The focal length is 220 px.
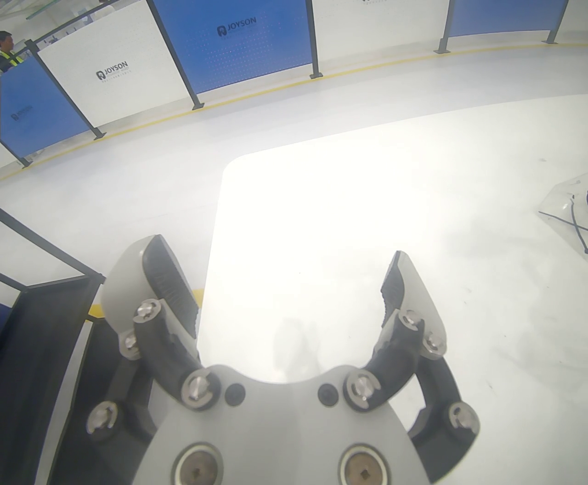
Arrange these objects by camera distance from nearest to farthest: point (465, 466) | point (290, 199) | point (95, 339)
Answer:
point (465, 466), point (290, 199), point (95, 339)

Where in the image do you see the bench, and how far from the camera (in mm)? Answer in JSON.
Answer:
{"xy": [321, 207], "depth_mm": 339}

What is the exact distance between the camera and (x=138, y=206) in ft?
5.99

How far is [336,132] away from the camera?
1.83 meters

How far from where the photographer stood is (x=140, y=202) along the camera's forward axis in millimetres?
1855

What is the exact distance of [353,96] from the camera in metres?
2.12

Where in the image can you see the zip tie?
[572, 222]

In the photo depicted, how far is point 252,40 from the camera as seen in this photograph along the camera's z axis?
2.28m

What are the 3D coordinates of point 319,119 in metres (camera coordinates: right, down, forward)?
(0.309, -1.142, 2.015)

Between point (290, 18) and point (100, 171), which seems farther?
point (100, 171)

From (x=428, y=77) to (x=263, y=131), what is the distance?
172.1cm

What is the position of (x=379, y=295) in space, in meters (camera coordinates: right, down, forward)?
(0.104, 0.059, 0.241)

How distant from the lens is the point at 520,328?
19.1 centimetres

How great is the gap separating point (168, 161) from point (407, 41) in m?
2.92

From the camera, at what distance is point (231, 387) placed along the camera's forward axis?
0.06 m

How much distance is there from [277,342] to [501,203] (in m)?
0.34

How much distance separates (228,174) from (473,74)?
286.9cm

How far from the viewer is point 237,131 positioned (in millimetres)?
2226

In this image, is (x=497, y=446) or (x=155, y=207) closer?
(x=497, y=446)
